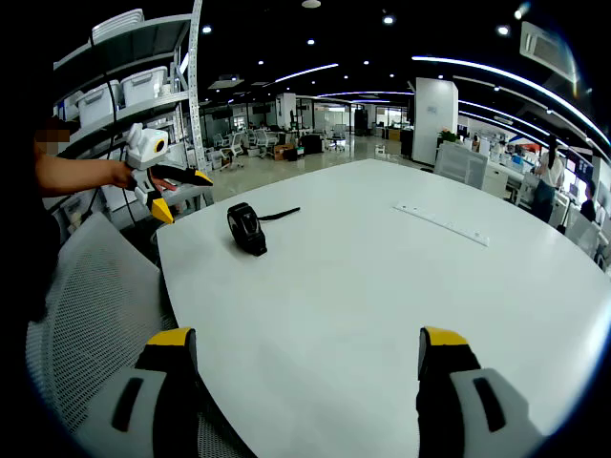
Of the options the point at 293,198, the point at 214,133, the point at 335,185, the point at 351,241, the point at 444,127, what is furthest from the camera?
the point at 214,133

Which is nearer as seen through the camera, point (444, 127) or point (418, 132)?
point (444, 127)

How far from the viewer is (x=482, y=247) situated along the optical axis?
36.6 centimetres

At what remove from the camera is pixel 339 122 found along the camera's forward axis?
5518 mm

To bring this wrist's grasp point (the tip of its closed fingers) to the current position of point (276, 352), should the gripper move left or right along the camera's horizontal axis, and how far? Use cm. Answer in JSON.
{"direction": "left", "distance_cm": 4.4}

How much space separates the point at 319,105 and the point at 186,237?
21.094ft

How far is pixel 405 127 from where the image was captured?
5028 mm

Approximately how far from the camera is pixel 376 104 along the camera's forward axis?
5220 mm

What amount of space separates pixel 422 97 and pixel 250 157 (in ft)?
16.258

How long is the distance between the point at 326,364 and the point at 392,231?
1.105 ft

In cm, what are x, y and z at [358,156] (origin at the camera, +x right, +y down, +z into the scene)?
(120.1, -194.6, 455.9)

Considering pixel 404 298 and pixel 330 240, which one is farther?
pixel 330 240

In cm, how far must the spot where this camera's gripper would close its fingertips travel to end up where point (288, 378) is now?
12.2

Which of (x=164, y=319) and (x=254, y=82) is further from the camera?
(x=254, y=82)

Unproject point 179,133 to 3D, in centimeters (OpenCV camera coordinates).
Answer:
(-103.3, -82.5, 122.8)

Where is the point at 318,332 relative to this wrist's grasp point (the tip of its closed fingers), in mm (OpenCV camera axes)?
(8, 64, 118)

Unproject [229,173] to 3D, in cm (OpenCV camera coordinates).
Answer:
(-169.5, -134.3, 395.2)

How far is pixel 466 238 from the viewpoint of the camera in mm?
403

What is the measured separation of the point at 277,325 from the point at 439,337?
0.215 m

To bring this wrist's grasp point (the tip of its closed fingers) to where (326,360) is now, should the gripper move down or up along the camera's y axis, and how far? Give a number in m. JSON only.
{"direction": "down", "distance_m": 0.086}

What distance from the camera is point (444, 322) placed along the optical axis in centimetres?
22.9

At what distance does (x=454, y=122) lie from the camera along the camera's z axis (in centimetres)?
354.9

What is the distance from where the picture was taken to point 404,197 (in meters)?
0.615

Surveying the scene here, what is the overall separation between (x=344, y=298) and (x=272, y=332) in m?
0.116

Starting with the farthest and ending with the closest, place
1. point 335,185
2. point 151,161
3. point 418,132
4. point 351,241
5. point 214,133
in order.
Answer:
point 214,133 > point 418,132 > point 335,185 > point 351,241 > point 151,161

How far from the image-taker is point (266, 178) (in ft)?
11.204

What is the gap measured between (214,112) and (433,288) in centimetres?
665.7
